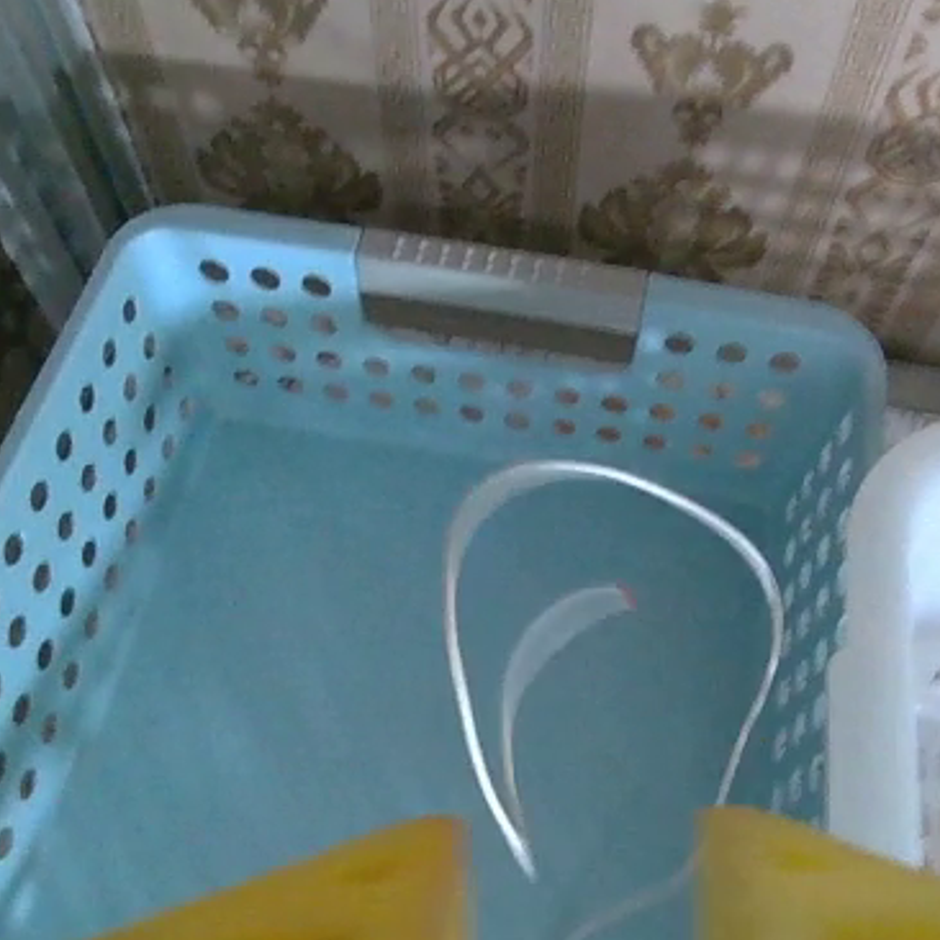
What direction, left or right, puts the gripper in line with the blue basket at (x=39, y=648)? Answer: Left.
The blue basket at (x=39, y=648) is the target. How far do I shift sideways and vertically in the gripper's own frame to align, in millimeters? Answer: Left by 135 mm, down by 72 mm.
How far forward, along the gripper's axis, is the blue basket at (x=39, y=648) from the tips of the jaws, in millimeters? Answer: 139 mm.
